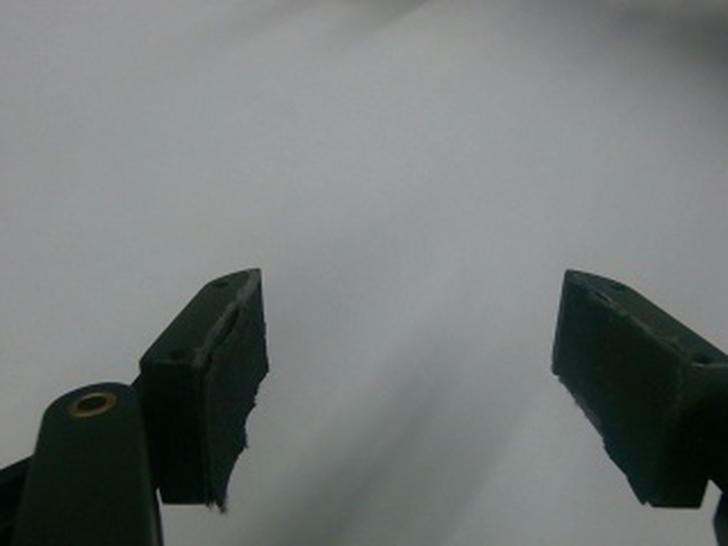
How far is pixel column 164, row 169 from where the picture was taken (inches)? 9.0
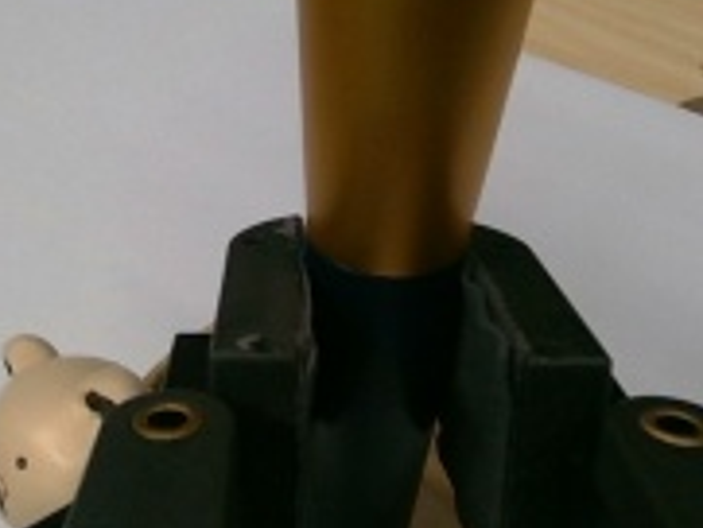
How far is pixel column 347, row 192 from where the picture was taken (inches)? 3.1
